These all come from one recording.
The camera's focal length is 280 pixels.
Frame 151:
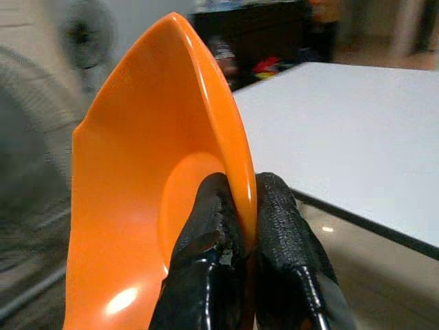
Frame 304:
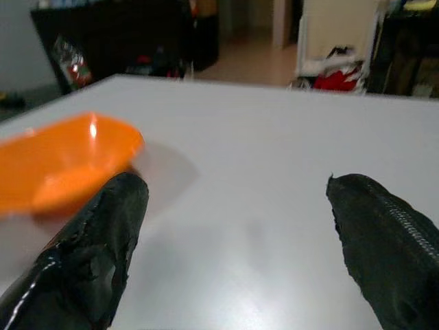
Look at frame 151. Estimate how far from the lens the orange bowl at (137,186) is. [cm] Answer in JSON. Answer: {"value_cm": 18.9}
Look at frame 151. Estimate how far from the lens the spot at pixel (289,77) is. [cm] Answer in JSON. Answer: {"value_cm": 82.3}
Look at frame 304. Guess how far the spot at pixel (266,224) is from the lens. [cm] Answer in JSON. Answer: {"value_cm": 26.5}
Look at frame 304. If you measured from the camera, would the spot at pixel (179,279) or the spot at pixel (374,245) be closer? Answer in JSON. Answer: {"value": "spot at pixel (374,245)"}
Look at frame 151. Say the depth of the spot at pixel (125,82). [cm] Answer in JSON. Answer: {"value_cm": 14.9}
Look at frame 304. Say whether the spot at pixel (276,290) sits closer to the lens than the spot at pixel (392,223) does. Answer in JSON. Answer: {"value": false}
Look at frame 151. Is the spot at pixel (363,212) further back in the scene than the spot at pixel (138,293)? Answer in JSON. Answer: {"value": true}
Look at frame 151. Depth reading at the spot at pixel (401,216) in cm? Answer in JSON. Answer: {"value_cm": 30.1}
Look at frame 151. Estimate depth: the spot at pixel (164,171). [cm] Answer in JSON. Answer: {"value_cm": 17.9}
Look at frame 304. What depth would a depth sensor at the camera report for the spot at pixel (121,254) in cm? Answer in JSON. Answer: {"value_cm": 7.3}
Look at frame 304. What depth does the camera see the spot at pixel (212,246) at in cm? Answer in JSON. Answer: {"value_cm": 25.0}
